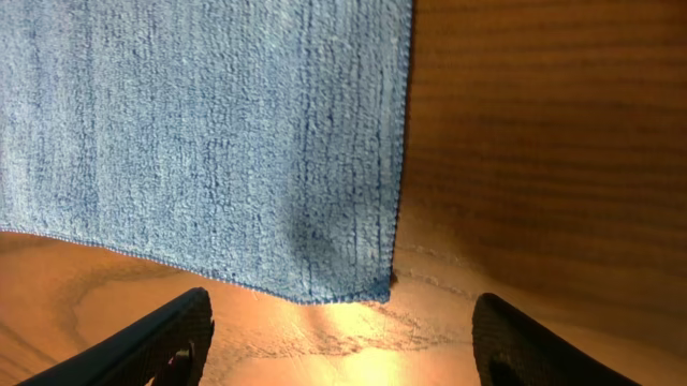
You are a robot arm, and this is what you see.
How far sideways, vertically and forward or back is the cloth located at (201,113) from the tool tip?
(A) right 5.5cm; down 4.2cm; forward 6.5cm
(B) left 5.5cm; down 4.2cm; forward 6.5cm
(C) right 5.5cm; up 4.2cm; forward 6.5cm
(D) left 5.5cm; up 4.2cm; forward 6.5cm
D
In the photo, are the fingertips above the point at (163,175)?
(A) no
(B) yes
A
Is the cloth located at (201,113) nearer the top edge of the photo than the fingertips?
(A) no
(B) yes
B
